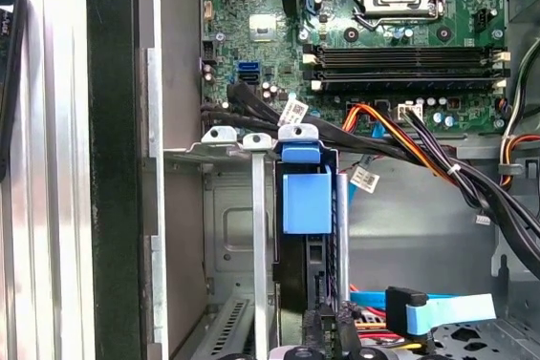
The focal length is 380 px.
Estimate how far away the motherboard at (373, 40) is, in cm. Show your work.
True span ≈ 24.3 cm
Opposite edges: (203, 40), (504, 40)
Span in the image = 504 − 203 = 301 px
Distance from the camera = focal length × true span / span in the image = 380 × 24.3 / 301 = 30.7 cm
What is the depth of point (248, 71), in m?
0.296
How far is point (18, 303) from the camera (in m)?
0.321
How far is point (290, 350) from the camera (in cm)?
11.7
